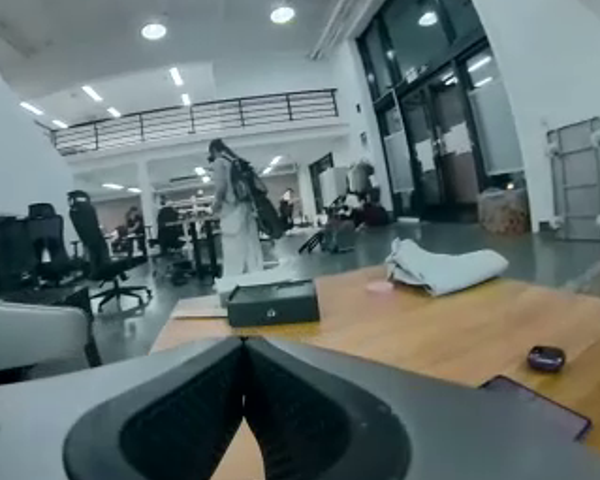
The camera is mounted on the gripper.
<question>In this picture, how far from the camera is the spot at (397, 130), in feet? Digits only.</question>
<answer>17.1</answer>
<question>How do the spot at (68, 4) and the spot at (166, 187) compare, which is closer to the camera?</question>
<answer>spot at (68, 4)</answer>
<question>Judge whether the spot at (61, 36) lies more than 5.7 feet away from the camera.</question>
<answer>Yes</answer>
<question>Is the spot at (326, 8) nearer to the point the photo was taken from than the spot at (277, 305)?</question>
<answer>No</answer>
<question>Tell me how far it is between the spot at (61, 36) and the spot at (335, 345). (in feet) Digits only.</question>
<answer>23.6</answer>
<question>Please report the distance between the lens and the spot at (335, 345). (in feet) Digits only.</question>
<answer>2.0</answer>
